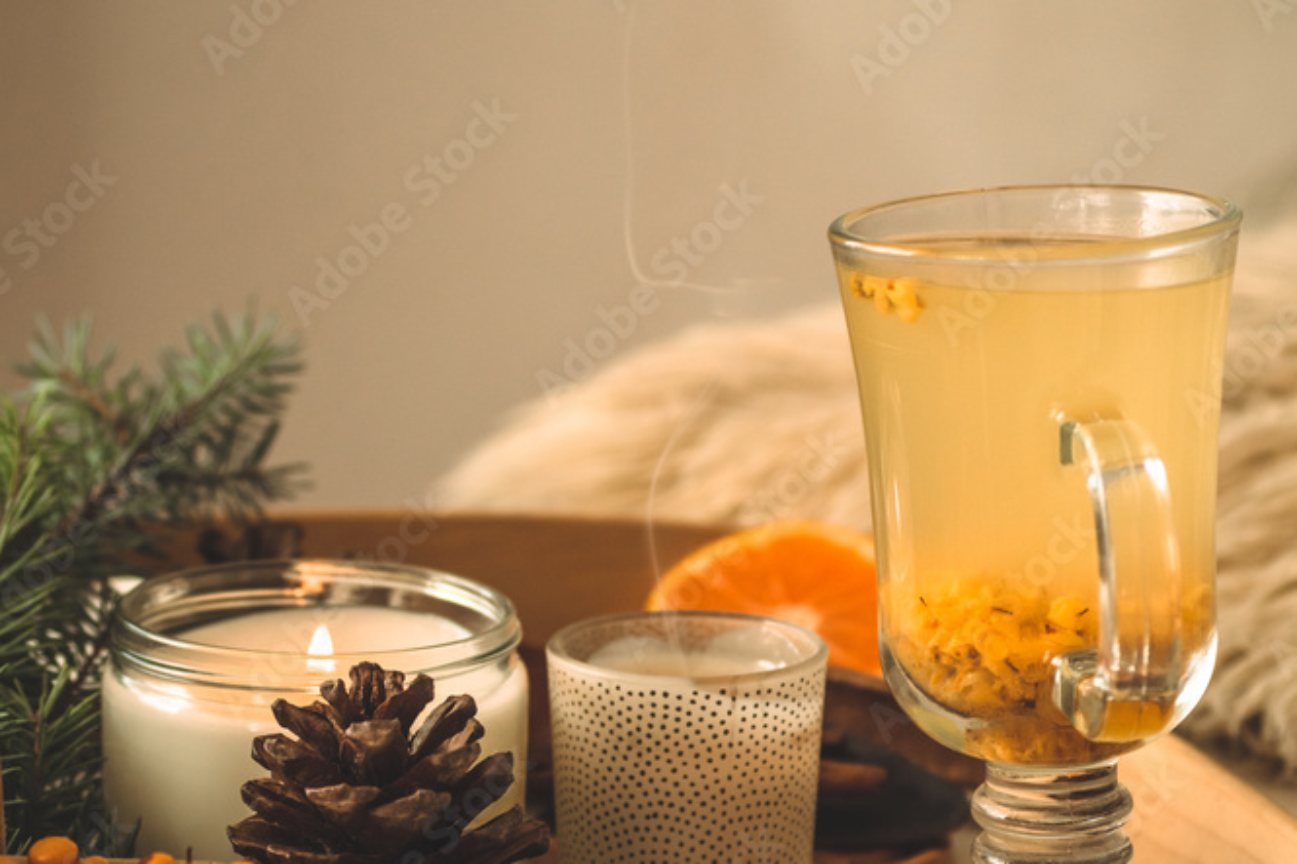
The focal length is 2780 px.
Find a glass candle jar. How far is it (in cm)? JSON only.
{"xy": [270, 658], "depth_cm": 51.4}
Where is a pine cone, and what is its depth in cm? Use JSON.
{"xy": [410, 820], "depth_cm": 47.4}
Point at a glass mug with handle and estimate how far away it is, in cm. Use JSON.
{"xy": [1040, 549], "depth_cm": 50.0}
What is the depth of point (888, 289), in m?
0.499
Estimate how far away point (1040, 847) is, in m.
0.523
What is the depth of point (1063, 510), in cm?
49.8
